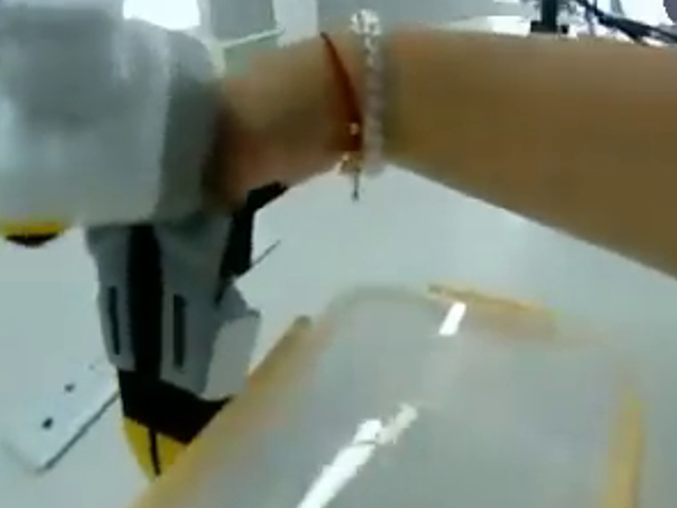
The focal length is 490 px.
Prompt: Compute the depth of the surface at <364, 273> in camera coordinates.
[a] 37.7 cm
[b] 21.1 cm
Response: a

Prompt: What's the straight distance from the surface at <346, 42> over to the surface at <94, 502>?
[a] 25.3 cm
[b] 8.7 cm
[c] 43.1 cm
[d] 14.8 cm
Response: a

Prompt: So how far away from us is the surface at <598, 419> in this picture?
[a] 49.8 cm
[b] 108.9 cm
[c] 22.8 cm
[d] 237.9 cm
Response: c

Prompt: nearer the camera? the surface at <209, 358> or the surface at <94, 502>
[a] the surface at <94, 502>
[b] the surface at <209, 358>
Response: b

Prompt: How far does the camera sit from the surface at <346, 42>?
[a] 9.2 cm
[b] 5.5 cm
[c] 26.1 cm
[d] 15.5 cm
Response: d

Prompt: i need the depth for the surface at <44, 504>
[a] 21.1 cm
[b] 13.2 cm
Response: a

Prompt: Would the surface at <287, 493> be more than 17 cm from the camera in this shot?
[a] Yes
[b] No
Response: a

